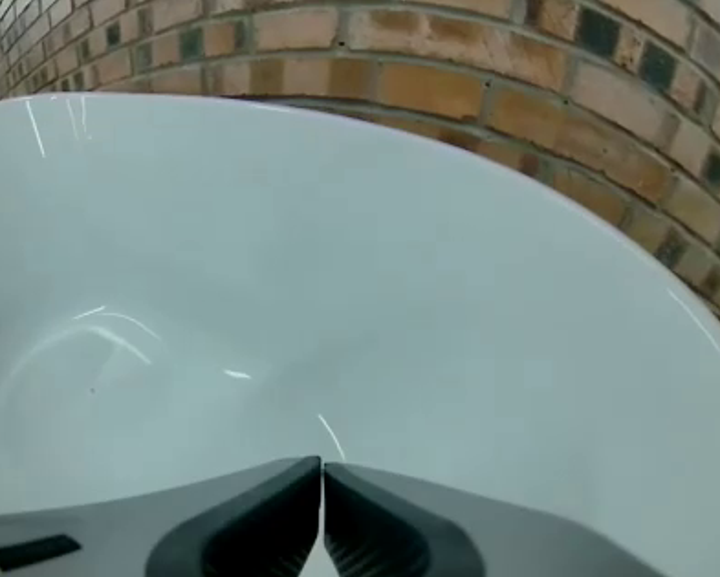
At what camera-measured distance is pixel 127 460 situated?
1.048ft

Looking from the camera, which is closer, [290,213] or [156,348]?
[290,213]

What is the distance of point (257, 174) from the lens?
31.4cm

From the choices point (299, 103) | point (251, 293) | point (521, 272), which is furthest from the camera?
point (251, 293)

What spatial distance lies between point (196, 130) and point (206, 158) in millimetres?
40

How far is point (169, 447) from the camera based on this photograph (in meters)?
0.350

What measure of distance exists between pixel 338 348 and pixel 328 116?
0.291 meters

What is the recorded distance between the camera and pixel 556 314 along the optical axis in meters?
0.243

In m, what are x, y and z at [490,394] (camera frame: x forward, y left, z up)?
(0.299, -0.155, -0.120)

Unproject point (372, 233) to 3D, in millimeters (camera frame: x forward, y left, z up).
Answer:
(303, -14, 60)

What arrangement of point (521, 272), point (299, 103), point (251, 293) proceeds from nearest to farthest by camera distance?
point (521, 272), point (299, 103), point (251, 293)

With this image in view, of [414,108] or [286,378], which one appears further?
[286,378]

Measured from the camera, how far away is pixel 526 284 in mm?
252

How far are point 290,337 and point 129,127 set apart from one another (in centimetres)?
43.9

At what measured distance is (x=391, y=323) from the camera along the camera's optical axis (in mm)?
336

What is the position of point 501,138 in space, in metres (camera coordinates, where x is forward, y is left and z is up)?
(0.281, -0.157, 0.167)

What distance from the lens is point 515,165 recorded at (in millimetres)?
292

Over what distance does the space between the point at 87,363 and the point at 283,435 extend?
1.462 feet

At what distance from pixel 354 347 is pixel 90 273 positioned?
583mm

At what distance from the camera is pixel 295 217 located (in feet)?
1.063

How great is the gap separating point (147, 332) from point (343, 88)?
0.534 metres

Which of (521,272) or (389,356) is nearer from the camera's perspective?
(521,272)

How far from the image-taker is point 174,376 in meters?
0.415
